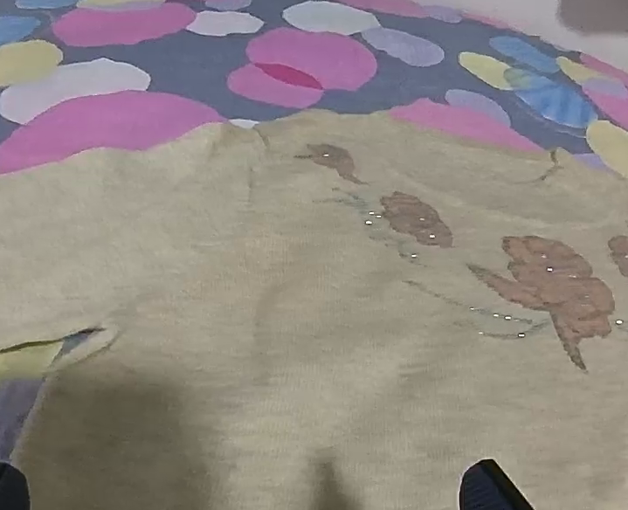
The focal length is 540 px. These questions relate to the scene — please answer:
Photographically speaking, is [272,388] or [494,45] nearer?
[272,388]

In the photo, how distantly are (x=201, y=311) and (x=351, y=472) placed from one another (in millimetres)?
90

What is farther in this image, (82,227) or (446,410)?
(82,227)

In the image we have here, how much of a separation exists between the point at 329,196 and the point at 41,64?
0.293 m

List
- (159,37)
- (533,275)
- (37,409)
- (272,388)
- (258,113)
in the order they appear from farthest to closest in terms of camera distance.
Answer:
1. (159,37)
2. (258,113)
3. (533,275)
4. (272,388)
5. (37,409)

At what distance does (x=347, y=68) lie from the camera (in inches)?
17.66

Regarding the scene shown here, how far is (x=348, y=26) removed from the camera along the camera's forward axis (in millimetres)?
526

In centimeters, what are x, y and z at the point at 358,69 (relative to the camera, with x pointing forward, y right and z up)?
(45.1, 4.2, 16.4)

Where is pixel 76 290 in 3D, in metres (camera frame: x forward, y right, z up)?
(0.215, -0.102, -0.014)

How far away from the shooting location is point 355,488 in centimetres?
16.5

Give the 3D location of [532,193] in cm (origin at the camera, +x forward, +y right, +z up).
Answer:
(34.4, 15.0, 4.5)

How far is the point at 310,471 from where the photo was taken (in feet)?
0.548

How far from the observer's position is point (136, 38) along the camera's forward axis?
0.452m

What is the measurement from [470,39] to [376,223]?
0.409 m

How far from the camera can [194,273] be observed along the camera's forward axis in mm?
232

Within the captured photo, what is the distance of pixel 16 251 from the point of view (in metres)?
0.229

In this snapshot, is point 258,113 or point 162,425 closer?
point 162,425

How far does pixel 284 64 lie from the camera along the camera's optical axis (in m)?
0.439

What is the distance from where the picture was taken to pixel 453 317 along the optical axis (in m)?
0.240

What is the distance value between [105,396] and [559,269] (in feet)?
0.805

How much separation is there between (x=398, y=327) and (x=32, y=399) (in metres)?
0.152

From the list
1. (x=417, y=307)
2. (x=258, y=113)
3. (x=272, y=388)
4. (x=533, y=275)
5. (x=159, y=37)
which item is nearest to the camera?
(x=272, y=388)

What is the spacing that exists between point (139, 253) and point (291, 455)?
120 mm
